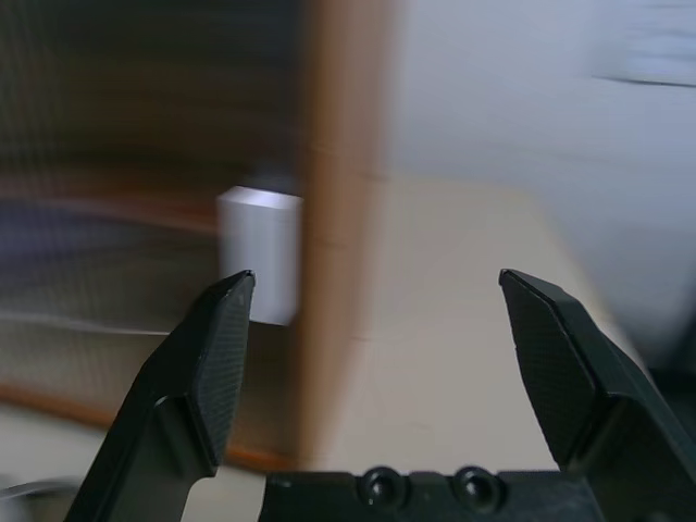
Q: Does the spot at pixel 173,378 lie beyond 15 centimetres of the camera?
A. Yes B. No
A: B. No
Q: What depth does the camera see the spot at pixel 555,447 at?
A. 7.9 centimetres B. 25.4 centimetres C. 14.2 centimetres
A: A. 7.9 centimetres
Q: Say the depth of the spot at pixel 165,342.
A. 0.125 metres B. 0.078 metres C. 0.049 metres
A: B. 0.078 metres
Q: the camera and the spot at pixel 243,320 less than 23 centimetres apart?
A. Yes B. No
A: A. Yes
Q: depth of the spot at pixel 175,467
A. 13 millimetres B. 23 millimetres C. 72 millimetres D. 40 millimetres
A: C. 72 millimetres
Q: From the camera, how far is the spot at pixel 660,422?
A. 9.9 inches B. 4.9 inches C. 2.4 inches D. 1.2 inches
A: C. 2.4 inches
